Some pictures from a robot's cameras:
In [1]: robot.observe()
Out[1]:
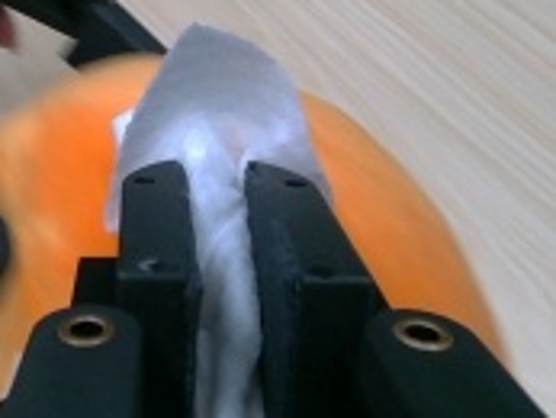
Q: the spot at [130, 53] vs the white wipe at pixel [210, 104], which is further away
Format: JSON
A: {"result": "spot at [130, 53]"}
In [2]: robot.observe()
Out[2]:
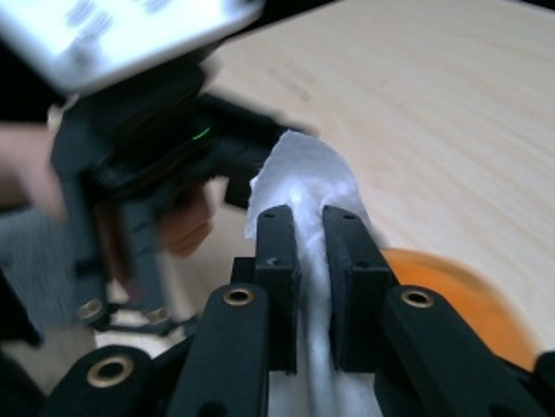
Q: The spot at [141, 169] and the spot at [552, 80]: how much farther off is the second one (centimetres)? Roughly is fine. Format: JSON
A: {"result_cm": 23}
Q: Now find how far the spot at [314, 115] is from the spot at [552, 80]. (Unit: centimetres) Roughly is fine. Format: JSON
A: {"result_cm": 24}
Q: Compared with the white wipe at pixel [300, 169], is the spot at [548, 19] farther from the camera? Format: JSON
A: {"result": true}
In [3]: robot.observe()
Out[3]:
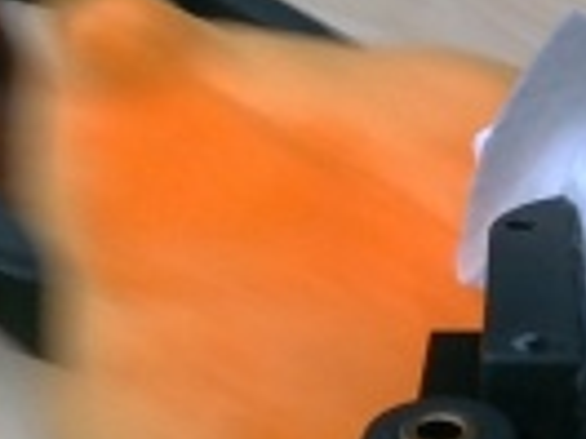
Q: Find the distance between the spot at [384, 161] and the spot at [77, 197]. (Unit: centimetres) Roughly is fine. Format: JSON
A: {"result_cm": 4}
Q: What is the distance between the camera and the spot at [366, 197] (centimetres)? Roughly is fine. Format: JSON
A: {"result_cm": 14}
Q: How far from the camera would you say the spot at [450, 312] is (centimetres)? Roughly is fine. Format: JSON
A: {"result_cm": 13}
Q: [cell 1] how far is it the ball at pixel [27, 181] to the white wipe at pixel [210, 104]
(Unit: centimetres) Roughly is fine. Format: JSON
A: {"result_cm": 3}
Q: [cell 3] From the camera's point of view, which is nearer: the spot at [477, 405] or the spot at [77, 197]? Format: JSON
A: {"result": "spot at [477, 405]"}
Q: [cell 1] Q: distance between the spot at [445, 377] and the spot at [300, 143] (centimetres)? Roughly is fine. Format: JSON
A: {"result_cm": 6}
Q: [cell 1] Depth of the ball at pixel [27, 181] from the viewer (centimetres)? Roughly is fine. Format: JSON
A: {"result_cm": 12}
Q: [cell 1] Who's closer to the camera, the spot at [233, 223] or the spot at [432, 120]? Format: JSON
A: {"result": "spot at [233, 223]"}
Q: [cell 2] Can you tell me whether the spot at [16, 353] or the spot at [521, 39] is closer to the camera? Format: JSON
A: {"result": "spot at [16, 353]"}
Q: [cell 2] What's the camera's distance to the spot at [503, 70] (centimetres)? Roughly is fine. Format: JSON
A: {"result_cm": 40}
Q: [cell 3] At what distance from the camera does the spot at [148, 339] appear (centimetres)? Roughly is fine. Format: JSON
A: {"result_cm": 13}
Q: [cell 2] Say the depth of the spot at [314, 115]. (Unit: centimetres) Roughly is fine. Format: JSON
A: {"result_cm": 38}
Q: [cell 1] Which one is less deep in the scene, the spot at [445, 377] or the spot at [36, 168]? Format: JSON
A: {"result": "spot at [445, 377]"}
